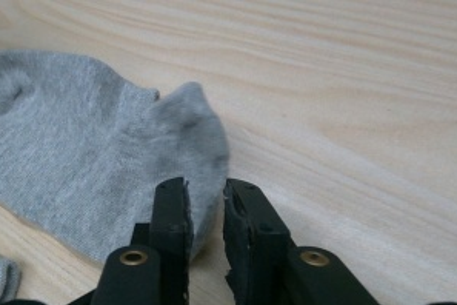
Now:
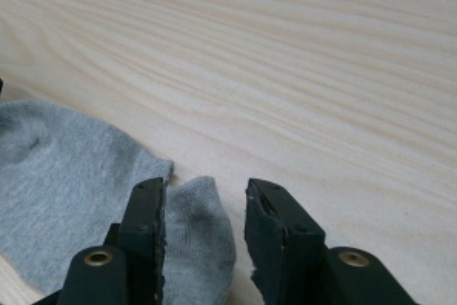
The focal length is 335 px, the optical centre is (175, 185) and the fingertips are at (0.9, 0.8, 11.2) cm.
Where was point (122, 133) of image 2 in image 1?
[105, 65]
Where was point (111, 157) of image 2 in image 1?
[96, 88]
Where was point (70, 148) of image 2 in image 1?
[54, 90]
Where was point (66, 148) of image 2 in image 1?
[50, 91]
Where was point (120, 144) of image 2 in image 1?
[104, 76]
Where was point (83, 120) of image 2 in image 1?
[65, 58]
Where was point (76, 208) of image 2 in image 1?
[65, 145]
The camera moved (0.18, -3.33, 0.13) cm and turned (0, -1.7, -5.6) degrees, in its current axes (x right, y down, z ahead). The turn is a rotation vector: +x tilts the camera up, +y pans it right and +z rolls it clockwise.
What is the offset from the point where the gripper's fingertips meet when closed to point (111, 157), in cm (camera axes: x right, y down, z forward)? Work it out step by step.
Match in image 1: (96, 88)
Lens distortion: small
Corrected for the turn = (96, 88) rotated by (0, 1.7, 5.6) degrees = (116, 82)
Parallax in y = 82 - 157 = -75 px
Pixels from centre = 82 - 185 = -103 px
Depth = (focal length × move down - pixels from centre × move ahead) / parallax = (335 × (-3.33) - (-103) × 0.13) / (-75) = (-1115.55 - (-13.39)) / (-75) = -1102.16 / (-75) = 14.7 cm
Right of the camera = (x - centre x) × depth / focal length = (111 - 175) × 14.7 / 335 = -2.8 cm
Down from the camera = (y - centre y) × depth / focal length = (157 - 185) × 14.7 / 335 = -1.2 cm
Offset = (right, down, depth) - fingertips = (-2.8, -1.2, 14.7) - (0.9, 0.8, 11.2) = (-3.7, -2.0, 3.5) cm
Between the fingers? no
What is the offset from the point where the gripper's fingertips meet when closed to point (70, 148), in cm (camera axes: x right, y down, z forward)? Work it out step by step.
Match in image 1: (54, 90)
Lens distortion: small
Corrected for the turn = (54, 90) rotated by (0, 1.7, 5.6) degrees = (75, 80)
Parallax in y = 80 - 148 = -68 px
Pixels from centre = 80 - 185 = -105 px
Depth = (focal length × move down - pixels from centre × move ahead) / parallax = (335 × (-3.33) - (-105) × 0.13) / (-68) = (-1115.55 - (-13.65)) / (-68) = -1101.9 / (-68) = 16.2 cm
Right of the camera = (x - centre x) × depth / focal length = (70 - 175) × 16.2 / 335 = -5.1 cm
Down from the camera = (y - centre y) × depth / focal length = (148 - 185) × 16.2 / 335 = -1.8 cm
Offset = (right, down, depth) - fingertips = (-5.1, -1.8, 16.2) - (0.9, 0.8, 11.2) = (-6.0, -2.6, 5.0) cm
Between the fingers? no
